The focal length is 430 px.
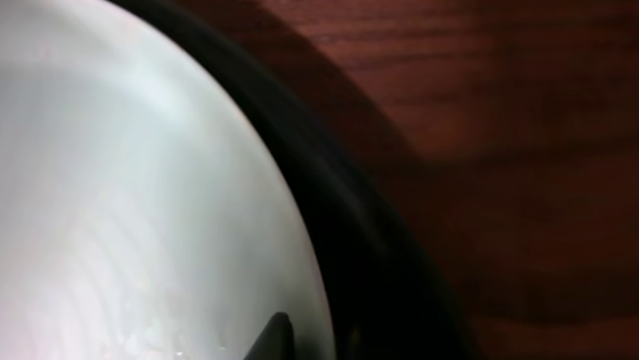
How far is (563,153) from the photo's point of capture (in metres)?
0.101

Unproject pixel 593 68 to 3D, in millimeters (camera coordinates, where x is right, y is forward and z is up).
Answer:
(64, 103, 26)

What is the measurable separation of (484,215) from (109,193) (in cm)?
9.5

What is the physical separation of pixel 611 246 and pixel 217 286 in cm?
9.2

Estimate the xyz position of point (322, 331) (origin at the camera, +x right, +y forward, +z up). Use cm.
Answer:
(0.1, 9.0, -3.2)

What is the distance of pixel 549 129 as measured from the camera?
10.2cm

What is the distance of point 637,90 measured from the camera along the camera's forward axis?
0.101 meters

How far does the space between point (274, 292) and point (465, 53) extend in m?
0.074

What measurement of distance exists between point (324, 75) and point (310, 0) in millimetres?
21

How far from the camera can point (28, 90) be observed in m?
0.114

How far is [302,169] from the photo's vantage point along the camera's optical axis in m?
0.104

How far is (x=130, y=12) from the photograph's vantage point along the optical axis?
0.101 meters

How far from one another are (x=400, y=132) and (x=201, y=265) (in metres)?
0.059

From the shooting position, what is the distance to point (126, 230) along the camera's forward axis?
11.1 cm

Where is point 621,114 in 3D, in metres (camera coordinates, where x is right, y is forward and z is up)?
(0.069, 0.101, 0.015)

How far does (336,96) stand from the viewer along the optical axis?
10.9 centimetres

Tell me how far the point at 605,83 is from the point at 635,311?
0.171ft

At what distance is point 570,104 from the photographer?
0.336 feet
